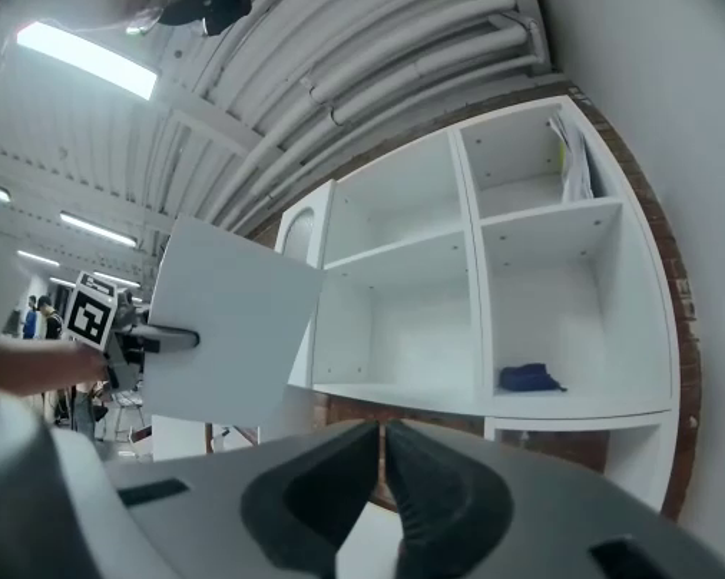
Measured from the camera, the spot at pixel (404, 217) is 77.9 centimetres away.
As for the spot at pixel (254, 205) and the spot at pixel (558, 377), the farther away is the spot at pixel (254, 205).
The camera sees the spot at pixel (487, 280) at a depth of 32.4 centimetres.
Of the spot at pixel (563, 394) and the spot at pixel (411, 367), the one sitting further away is the spot at pixel (411, 367).
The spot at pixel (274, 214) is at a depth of 186.9 centimetres.
